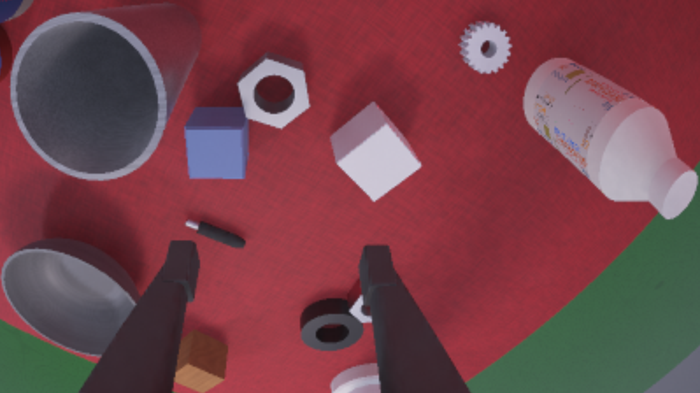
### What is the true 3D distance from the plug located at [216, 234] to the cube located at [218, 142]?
Approx. 3.7 in

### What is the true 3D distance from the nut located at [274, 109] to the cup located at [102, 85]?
Approx. 4.1 in

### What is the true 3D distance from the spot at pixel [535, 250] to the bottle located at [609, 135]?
Approx. 7.7 in

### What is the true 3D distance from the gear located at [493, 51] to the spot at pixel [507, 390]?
Approx. 92.7 in

